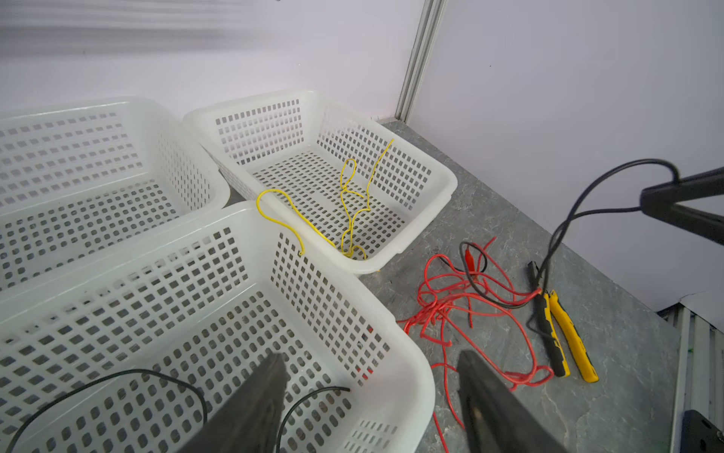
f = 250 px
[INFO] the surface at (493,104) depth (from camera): 59 centimetres.
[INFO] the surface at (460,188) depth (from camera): 57 centimetres.
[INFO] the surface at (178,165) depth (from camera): 36 centimetres.
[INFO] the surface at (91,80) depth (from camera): 33 centimetres.
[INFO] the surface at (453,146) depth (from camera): 70 centimetres.
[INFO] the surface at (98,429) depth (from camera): 22 centimetres.
